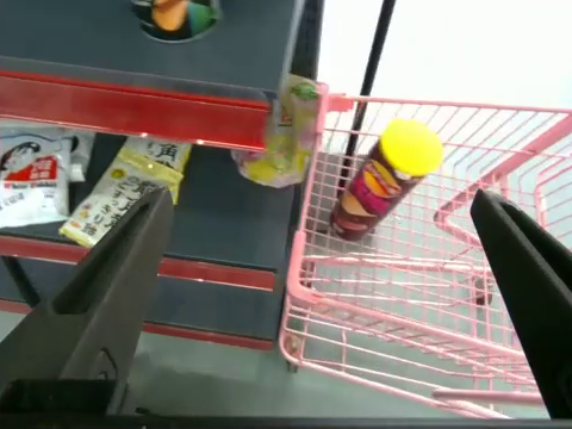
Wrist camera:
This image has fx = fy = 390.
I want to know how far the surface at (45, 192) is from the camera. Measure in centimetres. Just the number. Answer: 68.0
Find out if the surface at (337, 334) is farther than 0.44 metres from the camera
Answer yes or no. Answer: yes
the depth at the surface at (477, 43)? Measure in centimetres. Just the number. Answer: 166.0
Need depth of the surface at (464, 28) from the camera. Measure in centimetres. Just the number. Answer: 169.6
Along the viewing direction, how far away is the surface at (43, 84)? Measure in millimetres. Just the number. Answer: 288
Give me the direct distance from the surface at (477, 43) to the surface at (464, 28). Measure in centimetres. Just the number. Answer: 9.9
